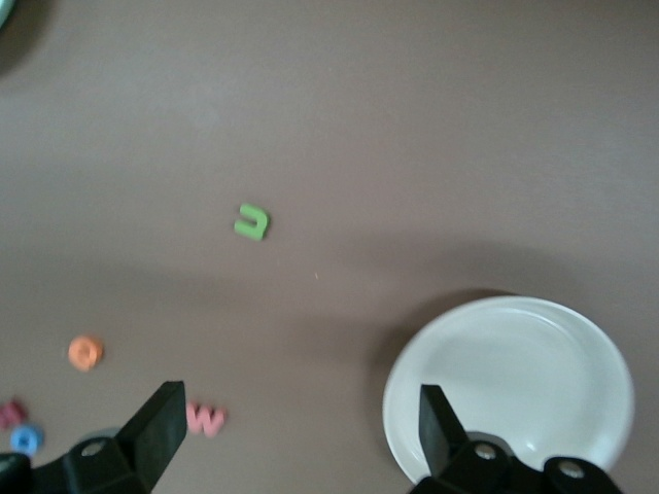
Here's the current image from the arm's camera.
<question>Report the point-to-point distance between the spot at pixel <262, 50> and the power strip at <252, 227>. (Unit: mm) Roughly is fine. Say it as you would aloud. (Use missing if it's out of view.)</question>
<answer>missing</answer>
<question>Quick one: depth of the spot at pixel <167, 332>? (Unit: mm) Roughly is fine. Say it as you would aloud.</question>
<answer>three hundred forty-nine millimetres</answer>
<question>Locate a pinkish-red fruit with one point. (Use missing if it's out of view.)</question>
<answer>missing</answer>
<question>Say the depth of the beige plate at <516, 381>. (Unit: mm) Roughly is fine. Say it as you would aloud. (Use missing if it's out of view.)</question>
<answer>three hundred thirty-eight millimetres</answer>
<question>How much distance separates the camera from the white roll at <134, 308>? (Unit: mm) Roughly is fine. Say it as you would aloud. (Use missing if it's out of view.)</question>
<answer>missing</answer>
